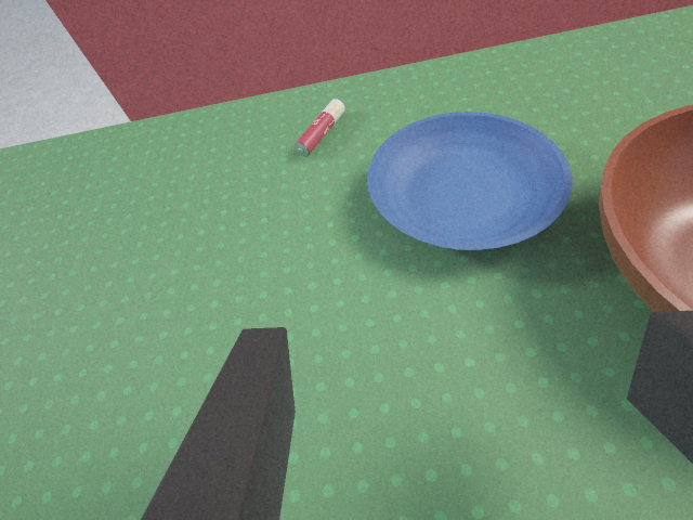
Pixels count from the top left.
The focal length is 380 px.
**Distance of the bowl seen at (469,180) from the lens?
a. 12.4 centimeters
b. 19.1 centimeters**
b.

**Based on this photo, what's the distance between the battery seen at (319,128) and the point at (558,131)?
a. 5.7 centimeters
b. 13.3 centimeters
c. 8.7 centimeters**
b.

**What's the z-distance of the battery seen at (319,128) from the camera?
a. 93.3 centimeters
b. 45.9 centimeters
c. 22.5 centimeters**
c.

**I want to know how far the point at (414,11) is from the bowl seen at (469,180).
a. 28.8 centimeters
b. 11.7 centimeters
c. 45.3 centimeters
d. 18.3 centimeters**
c.

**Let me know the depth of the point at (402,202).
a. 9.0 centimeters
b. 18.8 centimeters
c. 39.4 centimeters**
b.

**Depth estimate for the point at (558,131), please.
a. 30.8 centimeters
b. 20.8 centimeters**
b.

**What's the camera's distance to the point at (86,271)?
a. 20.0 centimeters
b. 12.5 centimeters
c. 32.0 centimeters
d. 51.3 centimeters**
a.

